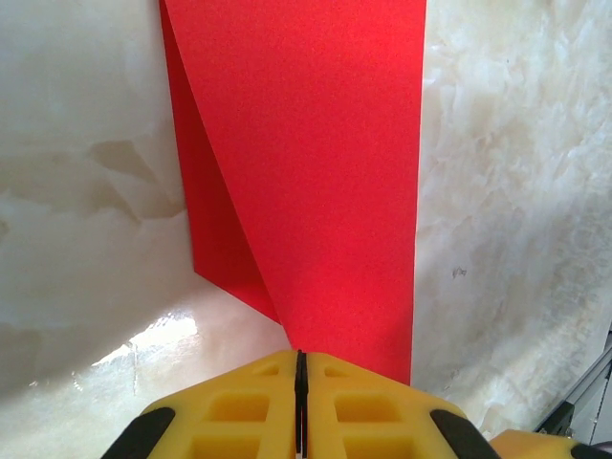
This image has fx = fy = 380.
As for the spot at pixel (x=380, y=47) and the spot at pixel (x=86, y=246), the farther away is the spot at pixel (x=380, y=47).
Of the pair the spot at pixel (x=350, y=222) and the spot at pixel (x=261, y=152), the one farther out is the spot at pixel (x=350, y=222).
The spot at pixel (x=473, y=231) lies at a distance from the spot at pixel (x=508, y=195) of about 1.5 inches.
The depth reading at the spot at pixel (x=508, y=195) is 8.7 inches.
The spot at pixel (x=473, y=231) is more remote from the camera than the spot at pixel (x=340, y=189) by 2.8 inches.
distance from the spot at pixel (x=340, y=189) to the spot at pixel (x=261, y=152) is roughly 1.4 inches
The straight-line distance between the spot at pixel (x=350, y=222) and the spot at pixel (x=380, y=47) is 2.4 inches.
